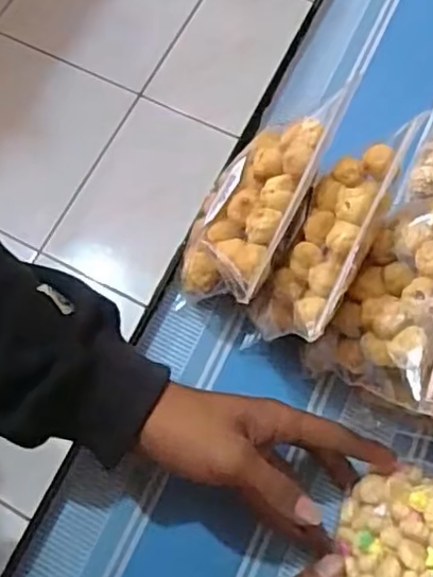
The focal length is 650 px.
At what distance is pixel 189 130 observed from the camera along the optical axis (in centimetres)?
143.2

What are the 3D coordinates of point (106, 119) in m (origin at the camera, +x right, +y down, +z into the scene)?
(-0.269, -0.417, 1.526)

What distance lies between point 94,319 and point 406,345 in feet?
0.60

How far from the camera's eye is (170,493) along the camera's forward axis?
46.0 centimetres

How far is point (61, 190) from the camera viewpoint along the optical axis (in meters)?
1.66

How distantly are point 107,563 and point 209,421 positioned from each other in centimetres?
13.3

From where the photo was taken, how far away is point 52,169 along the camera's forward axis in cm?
163.6

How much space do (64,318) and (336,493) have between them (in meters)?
0.22

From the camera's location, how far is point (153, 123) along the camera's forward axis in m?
1.43

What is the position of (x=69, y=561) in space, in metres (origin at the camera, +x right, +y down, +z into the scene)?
(-0.094, 0.167, 0.444)

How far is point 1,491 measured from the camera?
3.993 ft

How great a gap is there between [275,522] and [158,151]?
1099 mm

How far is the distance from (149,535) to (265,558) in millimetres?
77

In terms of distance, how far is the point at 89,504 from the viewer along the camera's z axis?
0.46 metres

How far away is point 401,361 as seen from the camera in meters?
0.38

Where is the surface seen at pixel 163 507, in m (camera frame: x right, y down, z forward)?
(-0.035, 0.139, 0.459)

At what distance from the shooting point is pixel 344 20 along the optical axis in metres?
0.55
